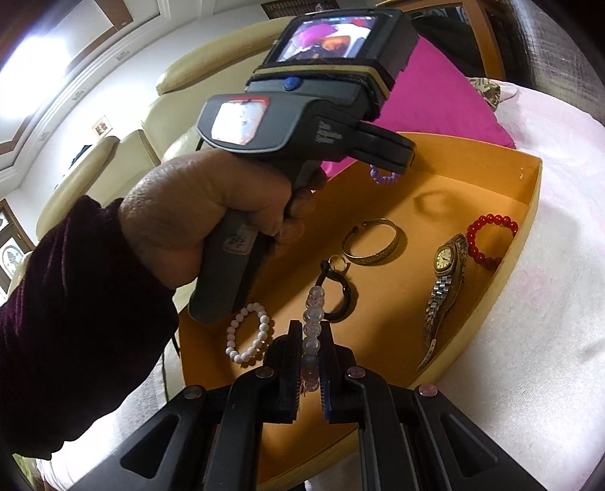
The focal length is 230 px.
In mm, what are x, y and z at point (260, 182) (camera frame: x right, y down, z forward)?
(-19, -35, 91)

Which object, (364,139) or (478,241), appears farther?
(478,241)

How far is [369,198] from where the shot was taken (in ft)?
0.93

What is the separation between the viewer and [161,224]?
0.09 meters

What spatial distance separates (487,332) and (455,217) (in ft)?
0.42

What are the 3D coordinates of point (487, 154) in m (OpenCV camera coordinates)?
(0.195, -0.120, 0.171)

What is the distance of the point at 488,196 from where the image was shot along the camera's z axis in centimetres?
19.6

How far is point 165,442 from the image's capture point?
0.151ft

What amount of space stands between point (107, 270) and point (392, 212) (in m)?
0.27

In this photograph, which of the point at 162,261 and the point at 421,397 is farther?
the point at 162,261

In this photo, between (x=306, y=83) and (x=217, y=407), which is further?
(x=306, y=83)

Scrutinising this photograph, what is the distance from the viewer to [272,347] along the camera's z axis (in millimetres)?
99

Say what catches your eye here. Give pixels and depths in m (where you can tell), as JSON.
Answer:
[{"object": "ring", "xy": [335, 266]}, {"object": "orange box", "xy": [529, 212]}, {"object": "watch", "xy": [446, 280], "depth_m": 0.161}, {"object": "white bead bracelet", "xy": [248, 332]}, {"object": "brass bangle", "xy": [373, 242]}, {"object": "red bead bracelet", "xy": [490, 236]}]

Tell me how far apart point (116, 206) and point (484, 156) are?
317 millimetres

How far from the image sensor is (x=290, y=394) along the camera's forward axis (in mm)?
72

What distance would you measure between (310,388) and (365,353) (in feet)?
0.24

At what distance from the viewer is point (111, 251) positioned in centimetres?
7.8

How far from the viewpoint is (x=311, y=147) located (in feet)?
0.25
